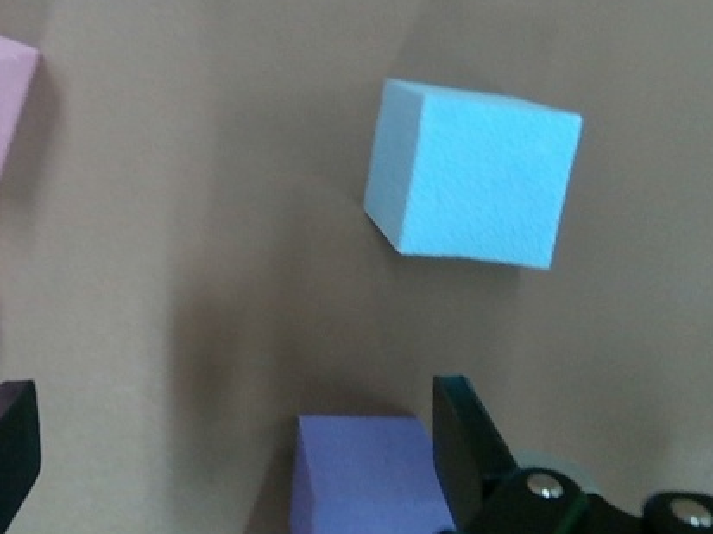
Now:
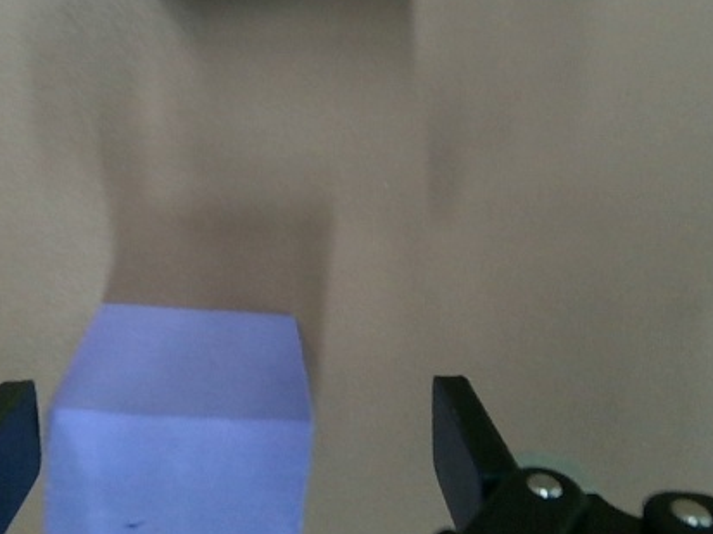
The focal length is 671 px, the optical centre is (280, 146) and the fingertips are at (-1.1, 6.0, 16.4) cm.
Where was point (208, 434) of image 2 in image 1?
[408, 514]
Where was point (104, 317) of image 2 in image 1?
[306, 424]
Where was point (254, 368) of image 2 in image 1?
[411, 463]
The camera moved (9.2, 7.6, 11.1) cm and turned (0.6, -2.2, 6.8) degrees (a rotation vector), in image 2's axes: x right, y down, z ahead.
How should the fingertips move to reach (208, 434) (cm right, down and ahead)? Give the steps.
Same point in image 1: (408, 514)
Lens distortion: small
Without the rotation = (408, 514) rotated by (-0.6, 2.2, -6.8) degrees = (480, 507)
Parallax in x = 480 - 208 = 272 px
Pixels from centre = 480 - 280 = 200 px
Depth = (focal length · move right - pixels from centre · move ahead) / parallax = (671 · 9.2 - 200 · 11.1) / 272 = (6173.2 - 2220) / 272 = 3953.2 / 272 = 14.5 cm
Right of the camera = (x - centre x) · depth / focal length = (208 - 280) · 14.5 / 671 = -1.6 cm
Down from the camera = (y - centre y) · depth / focal length = (434 - 146) · 14.5 / 671 = 6.2 cm
Offset = (right, down, depth) - fingertips = (-1.6, 6.2, 14.5) - (-1.1, 6.0, 16.4) = (-0.5, 0.2, -1.9) cm
Between the fingers? yes
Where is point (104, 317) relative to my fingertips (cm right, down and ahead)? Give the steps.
Same point in image 1: (306, 424)
Lens distortion: small
Without the rotation = (306, 424) rotated by (-0.6, 2.2, -6.8) degrees = (365, 427)
Parallax in x = 365 - 104 = 261 px
Pixels from centre = 365 - 280 = 85 px
Depth = (focal length · move right - pixels from centre · move ahead) / parallax = (671 · 9.2 - 85 · 11.1) / 261 = (6173.2 - 943.5) / 261 = 5229.7 / 261 = 20.0 cm
Right of the camera = (x - centre x) · depth / focal length = (104 - 280) · 20.0 / 671 = -5.2 cm
Down from the camera = (y - centre y) · depth / focal length = (317 - 146) · 20.0 / 671 = 5.1 cm
Offset = (right, down, depth) - fingertips = (-5.2, 5.1, 20.0) - (-1.1, 6.0, 16.4) = (-4.1, -0.9, 3.6) cm
Between the fingers? no
